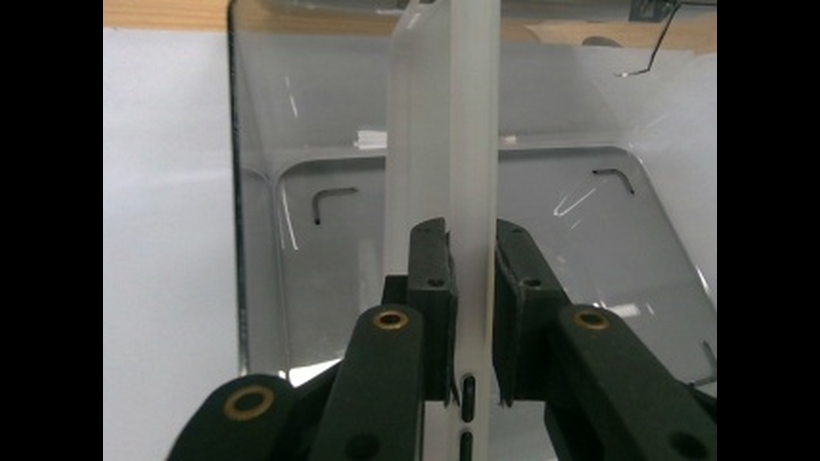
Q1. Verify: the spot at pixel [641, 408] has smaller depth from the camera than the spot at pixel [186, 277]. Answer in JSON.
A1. {"answer": true}

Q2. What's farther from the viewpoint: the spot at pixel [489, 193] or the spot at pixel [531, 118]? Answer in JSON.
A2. {"answer": "spot at pixel [531, 118]"}

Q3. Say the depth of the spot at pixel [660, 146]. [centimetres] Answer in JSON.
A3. {"answer_cm": 25.1}

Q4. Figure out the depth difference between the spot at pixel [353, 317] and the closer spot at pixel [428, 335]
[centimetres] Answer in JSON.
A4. {"answer_cm": 10.5}

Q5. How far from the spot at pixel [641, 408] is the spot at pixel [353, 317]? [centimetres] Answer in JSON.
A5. {"answer_cm": 14.4}

